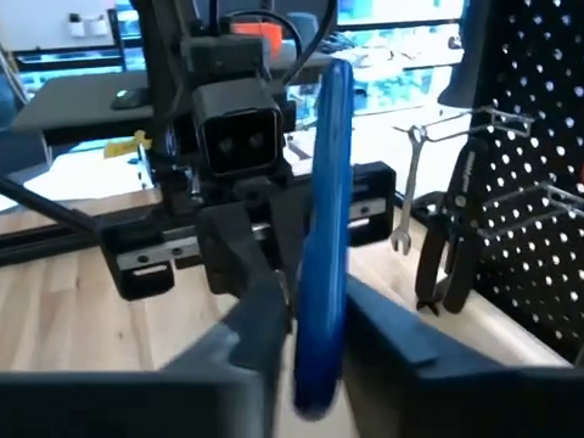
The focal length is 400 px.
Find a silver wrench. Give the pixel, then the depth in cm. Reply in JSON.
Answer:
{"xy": [410, 183], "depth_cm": 40.9}

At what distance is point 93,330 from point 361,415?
0.455 m

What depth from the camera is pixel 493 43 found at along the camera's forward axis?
1.265 feet

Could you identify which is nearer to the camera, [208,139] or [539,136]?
[208,139]

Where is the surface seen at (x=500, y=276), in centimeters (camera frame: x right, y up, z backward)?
(23.6, -6.6, -46.1)

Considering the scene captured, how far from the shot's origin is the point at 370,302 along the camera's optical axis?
85 millimetres

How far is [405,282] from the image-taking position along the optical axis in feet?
1.752

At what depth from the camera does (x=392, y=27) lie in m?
3.660

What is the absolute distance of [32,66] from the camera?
2306 mm

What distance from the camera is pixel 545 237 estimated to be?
39.6 centimetres

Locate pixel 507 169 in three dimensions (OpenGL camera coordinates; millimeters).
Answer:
(219, 50, -413)

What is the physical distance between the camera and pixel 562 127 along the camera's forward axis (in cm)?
35.3

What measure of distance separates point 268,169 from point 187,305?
0.306 m

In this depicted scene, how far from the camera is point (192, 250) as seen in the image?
232mm

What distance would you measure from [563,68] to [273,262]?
0.988 feet

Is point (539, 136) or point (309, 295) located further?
point (539, 136)

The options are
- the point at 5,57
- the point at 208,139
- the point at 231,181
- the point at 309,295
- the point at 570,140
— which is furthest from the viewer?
the point at 5,57

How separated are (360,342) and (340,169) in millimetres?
37
